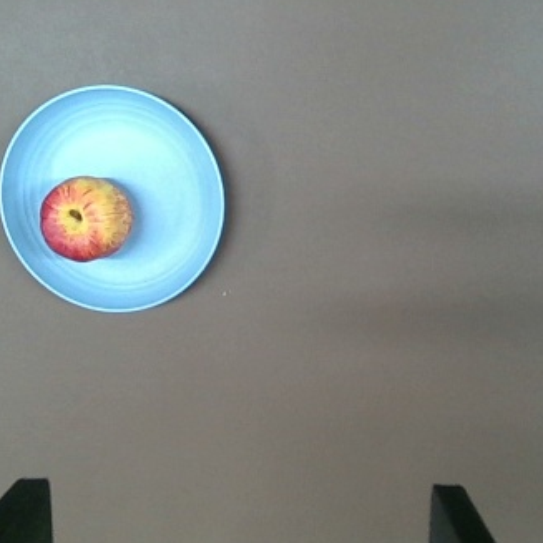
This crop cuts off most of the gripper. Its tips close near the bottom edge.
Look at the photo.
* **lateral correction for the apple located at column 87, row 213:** Left
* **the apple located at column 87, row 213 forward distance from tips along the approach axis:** 369 millimeters
